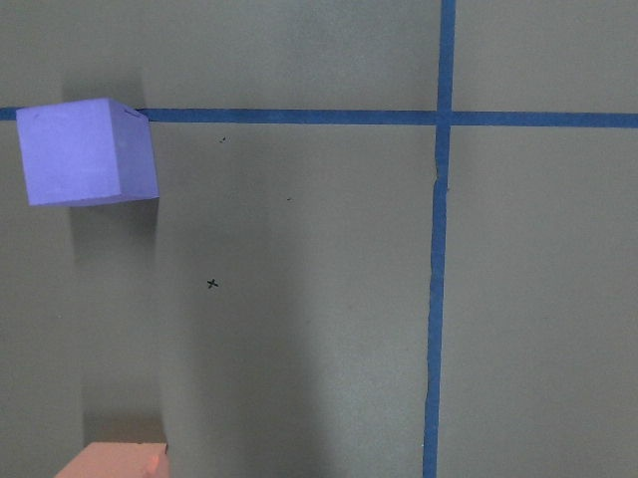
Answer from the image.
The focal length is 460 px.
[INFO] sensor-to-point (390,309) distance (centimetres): 33.9
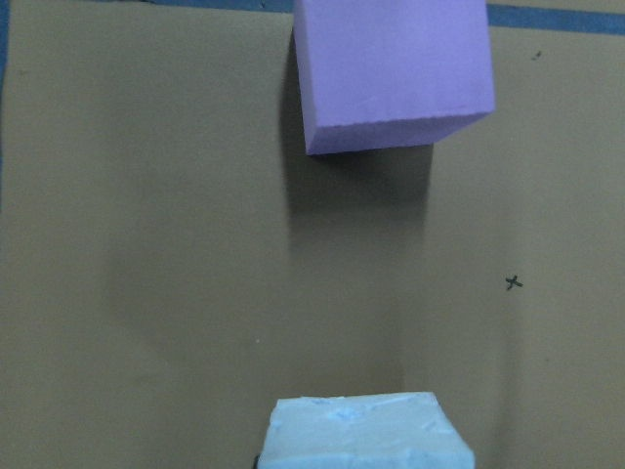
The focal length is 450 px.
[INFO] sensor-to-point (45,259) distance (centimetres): 19.7
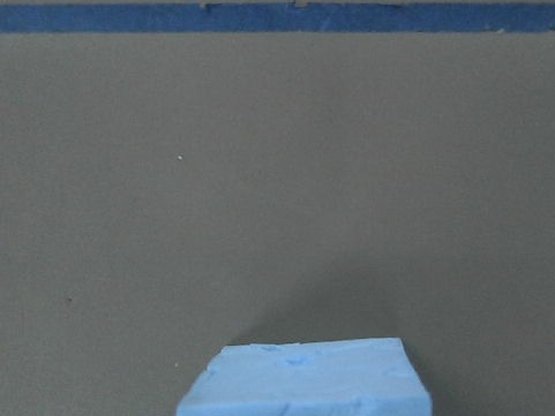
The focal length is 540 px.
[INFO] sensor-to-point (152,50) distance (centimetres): 19.0
